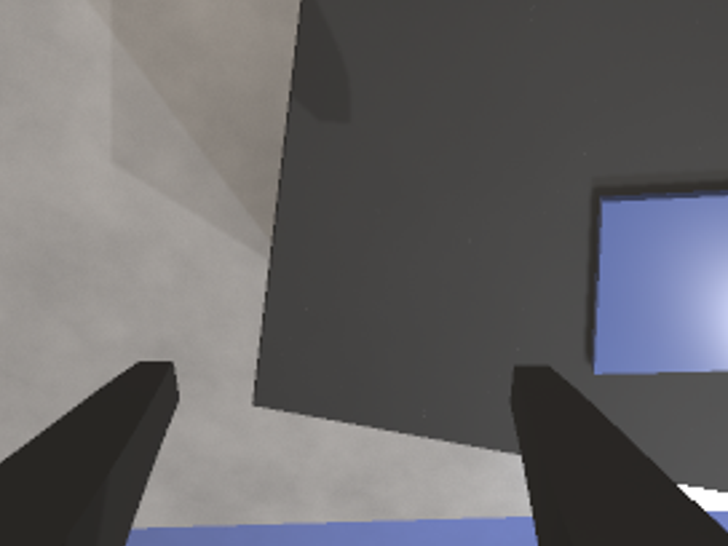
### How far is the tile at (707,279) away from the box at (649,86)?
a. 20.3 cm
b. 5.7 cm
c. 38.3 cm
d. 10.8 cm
b. 5.7 cm

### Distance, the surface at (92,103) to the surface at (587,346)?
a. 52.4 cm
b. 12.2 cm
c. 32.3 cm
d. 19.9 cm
d. 19.9 cm

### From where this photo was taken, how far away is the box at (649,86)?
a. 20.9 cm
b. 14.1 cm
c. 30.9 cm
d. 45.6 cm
b. 14.1 cm

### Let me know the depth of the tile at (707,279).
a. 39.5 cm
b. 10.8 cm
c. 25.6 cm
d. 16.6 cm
d. 16.6 cm

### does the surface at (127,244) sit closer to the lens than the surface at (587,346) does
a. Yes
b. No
b. No

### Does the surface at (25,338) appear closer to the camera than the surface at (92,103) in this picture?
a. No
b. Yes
a. No

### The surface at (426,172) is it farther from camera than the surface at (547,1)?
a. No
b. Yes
b. Yes

